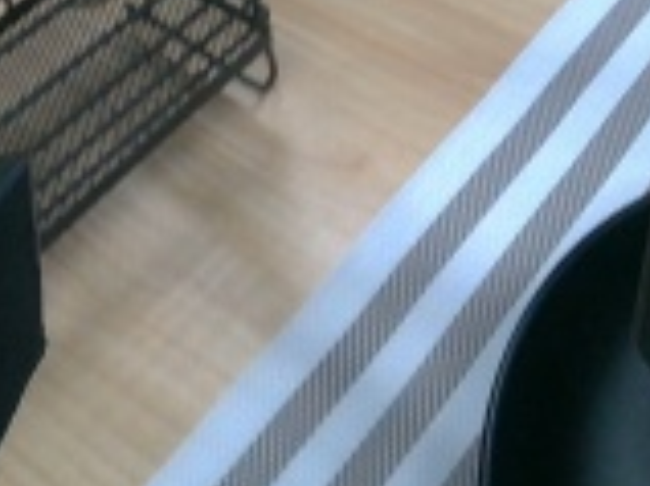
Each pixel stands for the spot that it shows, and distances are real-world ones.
distance between point (x=639, y=222) and point (x=325, y=455) - 0.105 m
3D dist point (x=513, y=161) to point (x=562, y=193) - 0.019 m
depth at point (x=513, y=161) - 0.289 m
z offset point (x=116, y=42) from point (x=553, y=353) - 0.089 m
